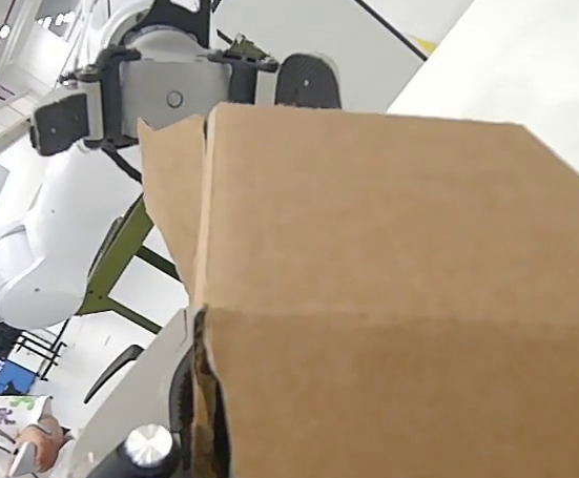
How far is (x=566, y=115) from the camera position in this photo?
0.37 meters

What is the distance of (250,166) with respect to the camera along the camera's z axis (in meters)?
0.11

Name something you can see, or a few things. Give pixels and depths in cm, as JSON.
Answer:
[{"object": "carton", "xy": [461, 402], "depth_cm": 6.7}]

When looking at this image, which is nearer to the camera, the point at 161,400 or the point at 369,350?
the point at 369,350

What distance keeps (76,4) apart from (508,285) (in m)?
7.33

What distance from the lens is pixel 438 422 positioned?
6.6 centimetres

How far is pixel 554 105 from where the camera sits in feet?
1.27

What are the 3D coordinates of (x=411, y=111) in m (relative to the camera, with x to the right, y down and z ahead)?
(0.127, -0.136, 0.567)

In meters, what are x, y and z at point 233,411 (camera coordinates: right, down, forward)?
(-0.007, 0.022, 0.064)

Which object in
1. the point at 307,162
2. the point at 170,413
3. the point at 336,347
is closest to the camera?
the point at 336,347

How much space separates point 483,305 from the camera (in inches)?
3.00

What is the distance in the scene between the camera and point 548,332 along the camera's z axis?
0.07 metres

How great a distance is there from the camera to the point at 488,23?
1.728ft

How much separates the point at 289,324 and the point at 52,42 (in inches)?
292.68

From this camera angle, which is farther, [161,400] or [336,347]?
[161,400]

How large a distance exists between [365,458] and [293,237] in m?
0.04

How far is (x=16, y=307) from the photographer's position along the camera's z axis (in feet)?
1.66

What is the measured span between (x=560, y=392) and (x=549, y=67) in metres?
0.41
